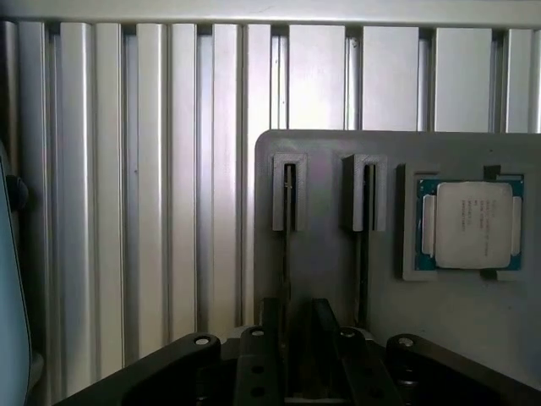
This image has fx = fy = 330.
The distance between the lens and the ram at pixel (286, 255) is 16 centimeters.
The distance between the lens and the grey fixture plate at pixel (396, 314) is 17 centimeters.
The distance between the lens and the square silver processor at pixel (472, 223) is 16 centimeters.
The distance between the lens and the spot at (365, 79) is 18 centimeters.
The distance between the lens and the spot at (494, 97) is 18 centimeters.
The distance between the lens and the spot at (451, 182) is 16 centimeters.
